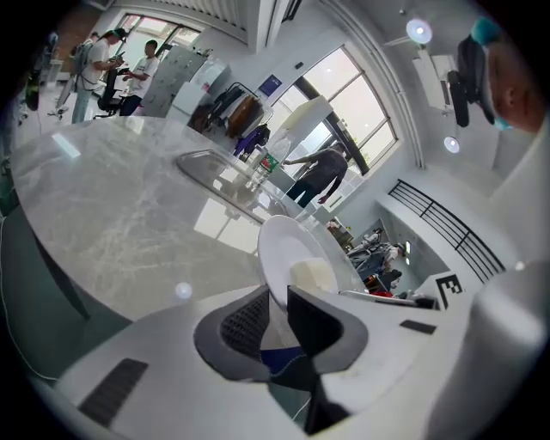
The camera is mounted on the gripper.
How much further from the camera does the point at x=349, y=136 appear to be than the point at x=172, y=230?
=> 292 cm.
Could you estimate how much farther the point at x=247, y=118 is from the camera than the point at x=288, y=149?
=> 164 cm.
The point at x=375, y=201 vs the point at x=250, y=149, which is nearer the lens?
=> The point at x=250, y=149.
Tell me the distance from the camera to the point at x=185, y=120.
=> 181 cm.
Checking: how far is the point at x=250, y=149 from the point at x=288, y=149?
=> 251 cm.
